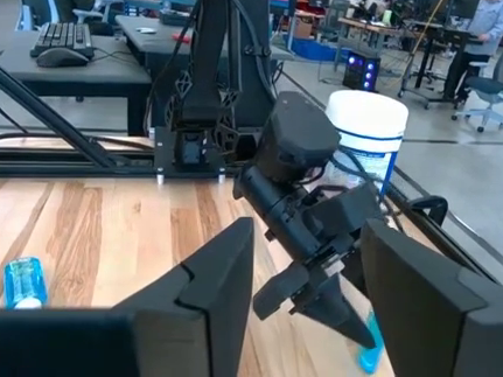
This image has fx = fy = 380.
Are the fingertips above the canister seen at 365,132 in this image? no
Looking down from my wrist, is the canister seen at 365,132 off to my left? no
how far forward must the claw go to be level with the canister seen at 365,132 14.2 in
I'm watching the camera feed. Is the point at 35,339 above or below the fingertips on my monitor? below
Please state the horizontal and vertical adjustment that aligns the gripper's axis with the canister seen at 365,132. right: 4.1 in, down: 2.7 in
